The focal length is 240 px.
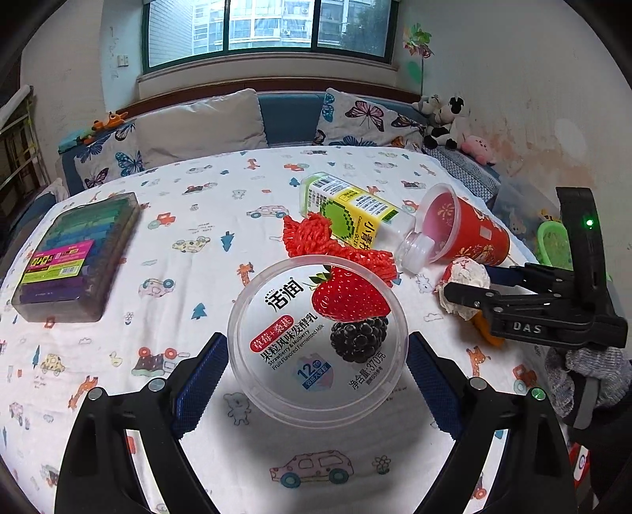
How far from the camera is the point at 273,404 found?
0.308ft

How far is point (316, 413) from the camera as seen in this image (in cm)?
9.2

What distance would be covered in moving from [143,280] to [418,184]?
0.460 meters

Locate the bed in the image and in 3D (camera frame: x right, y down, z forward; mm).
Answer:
(158,245), at (-199, -30, 261)

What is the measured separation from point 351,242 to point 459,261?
0.380 ft

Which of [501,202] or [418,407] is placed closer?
[418,407]

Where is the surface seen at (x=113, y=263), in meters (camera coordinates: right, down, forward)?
(-0.251, -0.008, 0.226)

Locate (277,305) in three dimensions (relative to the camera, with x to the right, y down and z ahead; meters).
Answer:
(-0.018, 0.018, 0.117)

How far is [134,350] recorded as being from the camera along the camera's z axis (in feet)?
0.545

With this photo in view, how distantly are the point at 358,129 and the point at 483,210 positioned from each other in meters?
0.864

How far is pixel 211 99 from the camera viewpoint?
825 millimetres

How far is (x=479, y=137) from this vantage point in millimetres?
953

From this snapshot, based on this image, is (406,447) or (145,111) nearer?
(406,447)

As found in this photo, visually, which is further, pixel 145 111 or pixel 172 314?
pixel 145 111

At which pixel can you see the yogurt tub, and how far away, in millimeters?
(318, 340), 108 millimeters

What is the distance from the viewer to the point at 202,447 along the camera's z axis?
12.3 cm

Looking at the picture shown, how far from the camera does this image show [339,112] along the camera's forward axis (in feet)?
3.237

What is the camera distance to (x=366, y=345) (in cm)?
10.7

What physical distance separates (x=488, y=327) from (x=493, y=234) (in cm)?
10.9
